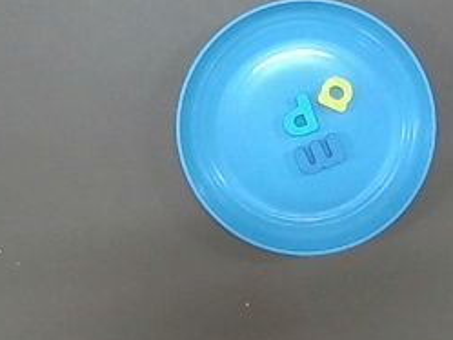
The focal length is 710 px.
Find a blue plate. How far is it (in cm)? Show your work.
Position in the image: (304, 108)
Opposite edges: (177, 126), (435, 126)
Span in the image = 435 - 177 = 258 px
Real span: about 19.6 cm
Distance from the camera = focal length * real span / span in the image = 710 * 19.6 / 258 = 53.9 cm
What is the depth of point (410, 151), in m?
0.54
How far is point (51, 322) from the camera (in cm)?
57.4
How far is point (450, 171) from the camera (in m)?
0.56
